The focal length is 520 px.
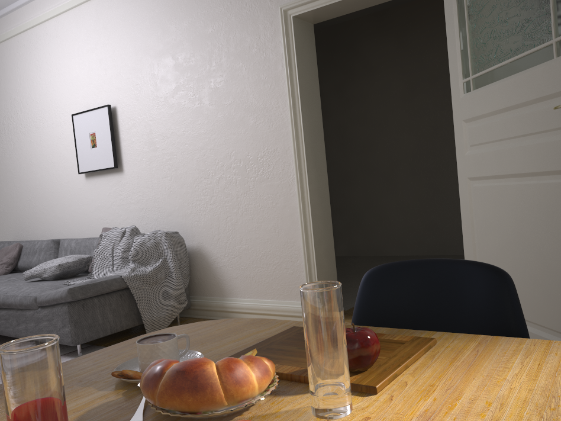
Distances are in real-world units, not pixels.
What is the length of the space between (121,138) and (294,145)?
6.36 ft

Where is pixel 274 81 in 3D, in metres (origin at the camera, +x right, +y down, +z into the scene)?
(-0.04, -0.92, 3.76)

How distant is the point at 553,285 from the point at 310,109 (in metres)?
2.07

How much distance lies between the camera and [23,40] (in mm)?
5636

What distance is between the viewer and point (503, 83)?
8.04 ft

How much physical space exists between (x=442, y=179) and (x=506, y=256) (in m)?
4.07

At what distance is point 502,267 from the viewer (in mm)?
2619

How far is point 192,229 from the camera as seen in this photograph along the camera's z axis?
4394mm

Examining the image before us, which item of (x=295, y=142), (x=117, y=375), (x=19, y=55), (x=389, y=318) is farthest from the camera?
(x=19, y=55)

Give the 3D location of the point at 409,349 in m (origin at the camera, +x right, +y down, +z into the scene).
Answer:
(0.18, 0.19, 0.73)

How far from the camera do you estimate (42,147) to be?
5.62 metres

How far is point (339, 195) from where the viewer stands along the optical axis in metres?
7.40

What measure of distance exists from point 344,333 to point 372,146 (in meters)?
6.65

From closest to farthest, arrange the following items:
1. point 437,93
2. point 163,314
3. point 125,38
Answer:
point 163,314, point 125,38, point 437,93

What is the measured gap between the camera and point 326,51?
733 centimetres

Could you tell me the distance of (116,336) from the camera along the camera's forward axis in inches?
162

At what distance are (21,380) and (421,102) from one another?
663cm

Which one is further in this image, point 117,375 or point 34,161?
point 34,161

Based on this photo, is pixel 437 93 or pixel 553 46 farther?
pixel 437 93

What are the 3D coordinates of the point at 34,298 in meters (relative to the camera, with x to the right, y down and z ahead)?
(-1.72, 0.62, 3.73)

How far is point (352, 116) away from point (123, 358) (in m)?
6.60

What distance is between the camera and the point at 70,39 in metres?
5.16

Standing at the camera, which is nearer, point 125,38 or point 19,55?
point 125,38
